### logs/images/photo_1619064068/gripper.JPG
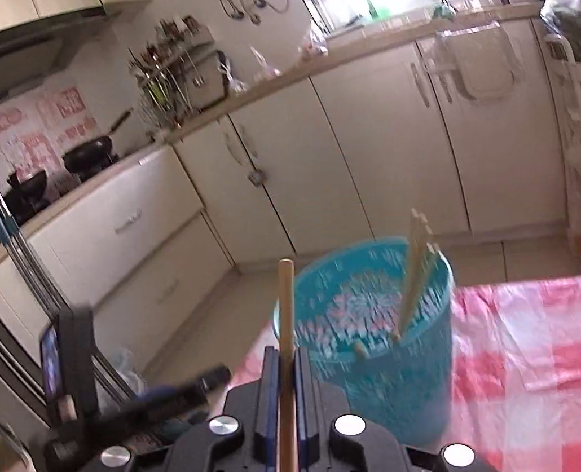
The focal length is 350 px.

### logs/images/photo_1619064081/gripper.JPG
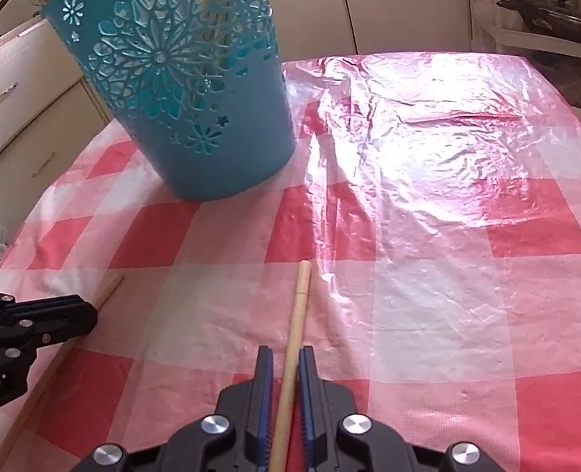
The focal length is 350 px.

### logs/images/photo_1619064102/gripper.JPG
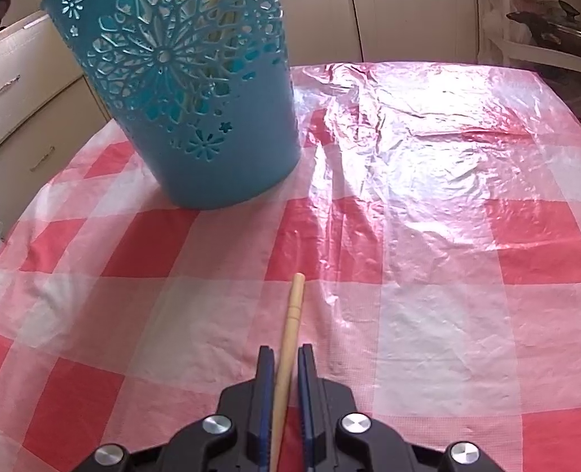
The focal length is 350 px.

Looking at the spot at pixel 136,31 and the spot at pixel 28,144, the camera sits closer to the spot at pixel 136,31.
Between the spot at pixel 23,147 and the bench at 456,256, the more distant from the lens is the spot at pixel 23,147.
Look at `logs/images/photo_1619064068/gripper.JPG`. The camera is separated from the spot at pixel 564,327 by 10.9 inches.
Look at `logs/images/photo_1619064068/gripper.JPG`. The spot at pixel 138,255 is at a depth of 49.1 inches.
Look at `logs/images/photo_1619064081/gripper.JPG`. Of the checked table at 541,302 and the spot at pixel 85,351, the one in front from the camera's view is the checked table at 541,302.
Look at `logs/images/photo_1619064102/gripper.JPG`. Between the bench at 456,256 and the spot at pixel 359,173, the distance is 3.1 inches.
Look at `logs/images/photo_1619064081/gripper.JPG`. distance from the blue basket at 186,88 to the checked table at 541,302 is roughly 7.5 inches
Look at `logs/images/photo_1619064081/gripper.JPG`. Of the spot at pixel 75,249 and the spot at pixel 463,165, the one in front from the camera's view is the spot at pixel 463,165.
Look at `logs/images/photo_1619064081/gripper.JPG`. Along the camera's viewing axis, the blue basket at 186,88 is 6.3 inches out.
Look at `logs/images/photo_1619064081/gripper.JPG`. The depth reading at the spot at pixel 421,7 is 31.7 inches.
